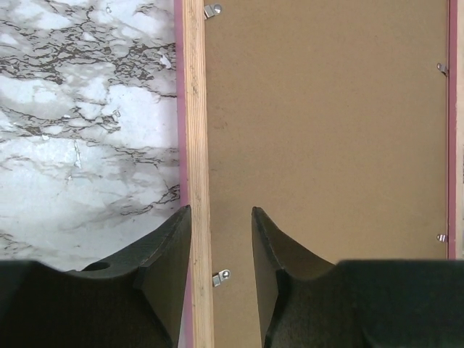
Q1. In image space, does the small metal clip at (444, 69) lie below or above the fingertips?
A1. above

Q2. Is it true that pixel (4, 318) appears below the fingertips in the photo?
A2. yes

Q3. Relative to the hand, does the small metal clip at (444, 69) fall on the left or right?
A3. right

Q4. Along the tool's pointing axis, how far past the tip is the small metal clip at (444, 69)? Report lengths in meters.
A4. 0.224 m

